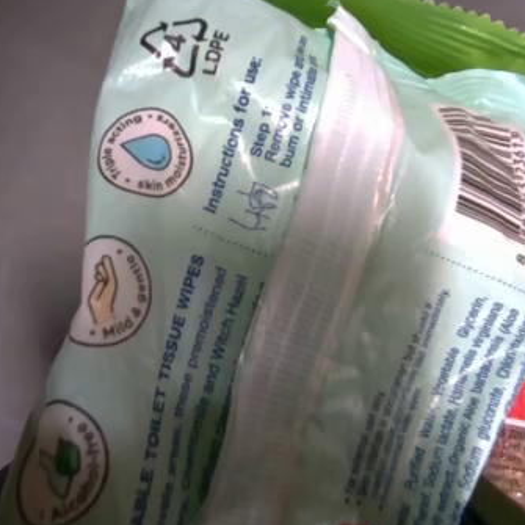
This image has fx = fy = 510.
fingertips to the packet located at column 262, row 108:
6.1 cm
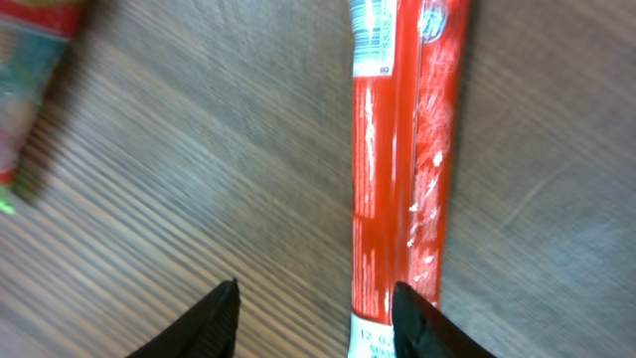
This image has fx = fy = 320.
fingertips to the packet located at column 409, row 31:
7.9 cm
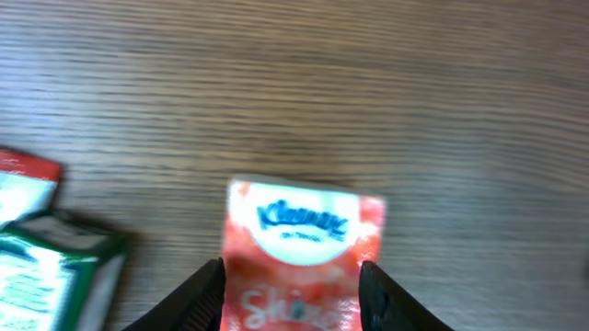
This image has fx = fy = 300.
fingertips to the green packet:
7.2 cm
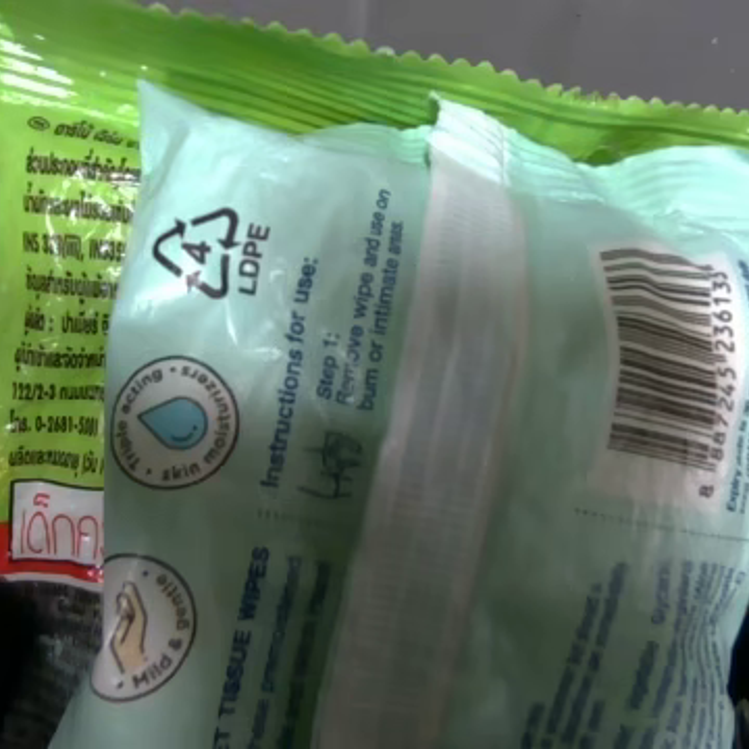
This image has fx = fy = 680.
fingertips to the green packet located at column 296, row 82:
7.1 cm
